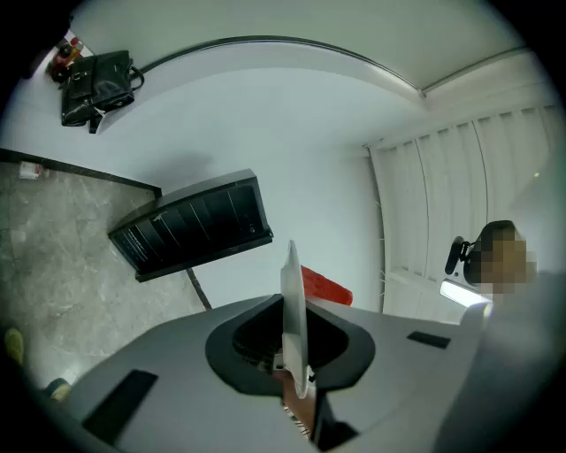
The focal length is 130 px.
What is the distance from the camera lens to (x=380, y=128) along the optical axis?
107.5 cm

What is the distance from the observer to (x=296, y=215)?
1552 mm

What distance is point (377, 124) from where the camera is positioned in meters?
0.974

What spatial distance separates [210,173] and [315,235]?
1.391 metres

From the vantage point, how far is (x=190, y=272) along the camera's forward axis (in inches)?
51.80

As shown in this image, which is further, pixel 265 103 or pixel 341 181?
pixel 341 181

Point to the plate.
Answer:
(293, 300)

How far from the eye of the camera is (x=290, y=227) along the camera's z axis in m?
1.554

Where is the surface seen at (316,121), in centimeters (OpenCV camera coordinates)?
(23.3, -81.3, 86.6)

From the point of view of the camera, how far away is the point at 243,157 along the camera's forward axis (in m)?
1.197

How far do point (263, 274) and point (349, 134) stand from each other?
187.1 cm

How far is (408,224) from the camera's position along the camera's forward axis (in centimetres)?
154.3

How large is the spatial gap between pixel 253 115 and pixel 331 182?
1.231m

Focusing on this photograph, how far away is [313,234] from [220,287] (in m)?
1.313

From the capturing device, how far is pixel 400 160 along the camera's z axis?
138.8cm

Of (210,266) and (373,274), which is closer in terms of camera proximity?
(210,266)

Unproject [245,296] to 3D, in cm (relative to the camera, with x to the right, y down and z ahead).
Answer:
(-50.5, 87.9, 150.9)

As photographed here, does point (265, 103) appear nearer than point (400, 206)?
Yes

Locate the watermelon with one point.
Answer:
(325, 287)
